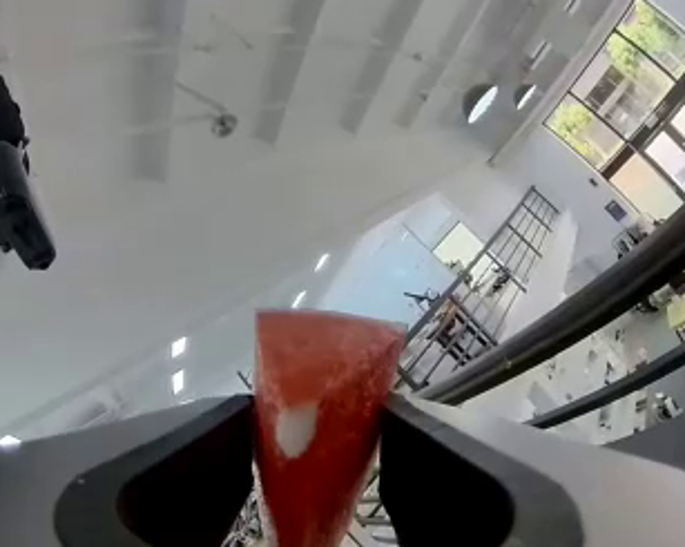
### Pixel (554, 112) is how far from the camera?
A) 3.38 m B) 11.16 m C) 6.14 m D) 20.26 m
C)

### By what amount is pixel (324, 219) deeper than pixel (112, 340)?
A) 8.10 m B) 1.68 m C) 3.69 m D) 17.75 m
B)

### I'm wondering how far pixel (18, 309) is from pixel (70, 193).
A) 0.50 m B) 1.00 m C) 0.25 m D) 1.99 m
B)

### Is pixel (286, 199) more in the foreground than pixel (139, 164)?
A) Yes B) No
B)

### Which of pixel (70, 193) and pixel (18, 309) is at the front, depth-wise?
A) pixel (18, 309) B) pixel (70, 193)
A)

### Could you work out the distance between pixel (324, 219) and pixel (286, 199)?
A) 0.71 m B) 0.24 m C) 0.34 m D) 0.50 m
D)

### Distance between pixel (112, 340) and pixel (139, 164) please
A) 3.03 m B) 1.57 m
B)

